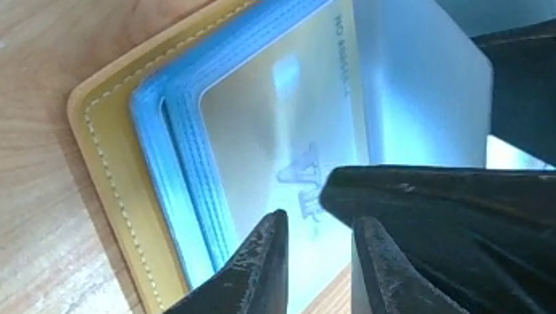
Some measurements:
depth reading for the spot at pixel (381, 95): 190 millimeters
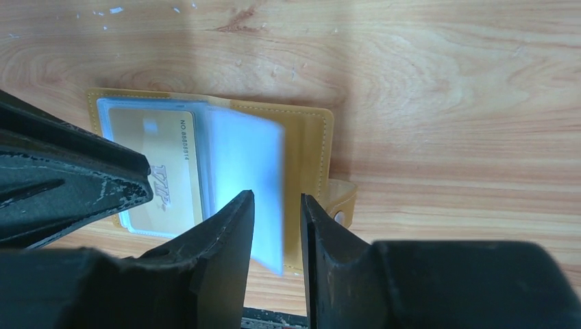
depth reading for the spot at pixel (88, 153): 134 millimeters
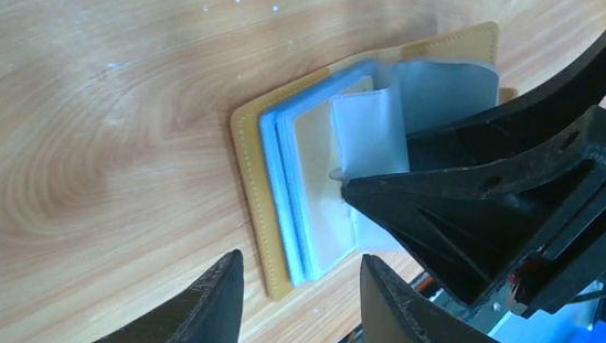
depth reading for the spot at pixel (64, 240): 162 millimeters
